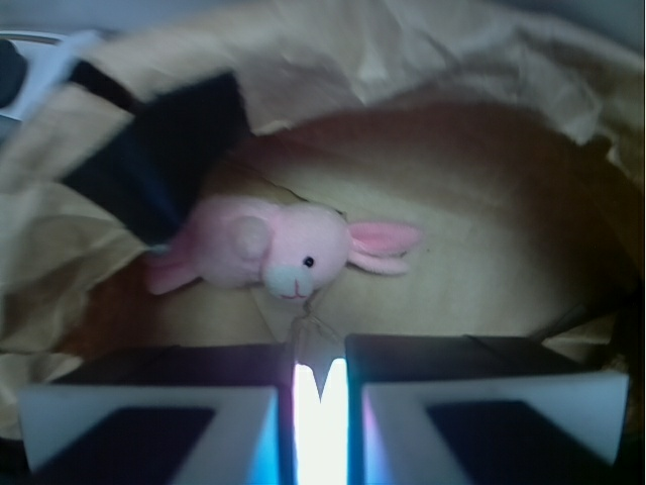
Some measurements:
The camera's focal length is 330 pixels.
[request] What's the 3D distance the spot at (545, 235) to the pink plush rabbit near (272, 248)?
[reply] 128 mm
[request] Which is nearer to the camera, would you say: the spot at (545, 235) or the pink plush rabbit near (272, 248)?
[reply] the pink plush rabbit near (272, 248)
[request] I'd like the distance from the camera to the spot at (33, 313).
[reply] 68 mm
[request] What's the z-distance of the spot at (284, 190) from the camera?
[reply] 152 mm
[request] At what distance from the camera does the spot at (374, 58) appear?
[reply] 67 mm
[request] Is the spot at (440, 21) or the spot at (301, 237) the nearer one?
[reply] the spot at (440, 21)
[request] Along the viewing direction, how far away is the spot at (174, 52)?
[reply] 58 mm
